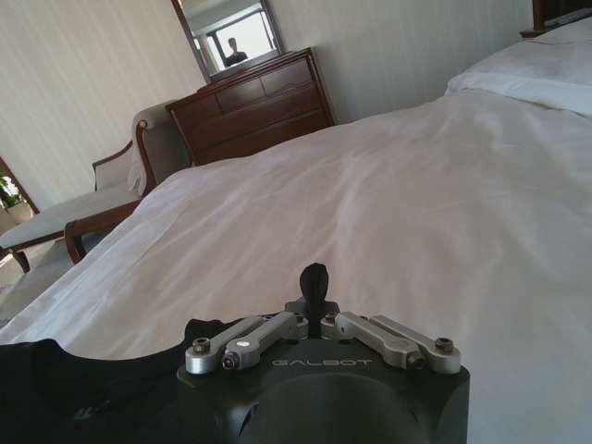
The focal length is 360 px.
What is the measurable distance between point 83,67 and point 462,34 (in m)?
3.135

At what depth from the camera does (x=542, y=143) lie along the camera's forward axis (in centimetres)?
53.6

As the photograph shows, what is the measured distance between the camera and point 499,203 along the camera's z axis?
431 mm

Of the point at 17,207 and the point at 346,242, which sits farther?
the point at 17,207

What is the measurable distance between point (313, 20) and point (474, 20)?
1.201m

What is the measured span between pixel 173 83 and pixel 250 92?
920mm

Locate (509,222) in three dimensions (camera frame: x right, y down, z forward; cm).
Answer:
(23.9, -0.3, 39.4)

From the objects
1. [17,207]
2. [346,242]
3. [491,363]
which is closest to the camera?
[491,363]

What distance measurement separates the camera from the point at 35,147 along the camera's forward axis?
11.618 feet

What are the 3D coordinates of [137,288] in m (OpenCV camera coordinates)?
(-0.247, 0.101, 0.578)

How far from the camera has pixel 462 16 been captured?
2.654 metres

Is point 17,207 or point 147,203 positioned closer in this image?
point 147,203

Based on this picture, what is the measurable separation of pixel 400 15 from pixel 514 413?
10.072ft

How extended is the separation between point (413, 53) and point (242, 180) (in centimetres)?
249.1

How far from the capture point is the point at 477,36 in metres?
2.698

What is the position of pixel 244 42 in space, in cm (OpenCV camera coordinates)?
(-37.5, -146.6, 288.4)

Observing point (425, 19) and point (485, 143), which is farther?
point (425, 19)

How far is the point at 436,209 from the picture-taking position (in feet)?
1.526

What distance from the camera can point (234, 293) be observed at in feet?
1.545

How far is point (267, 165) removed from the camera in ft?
3.215

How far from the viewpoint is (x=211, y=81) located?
9.856 feet

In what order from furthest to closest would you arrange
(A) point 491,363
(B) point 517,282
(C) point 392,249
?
(C) point 392,249 > (B) point 517,282 > (A) point 491,363

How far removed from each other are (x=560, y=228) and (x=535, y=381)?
0.614 feet
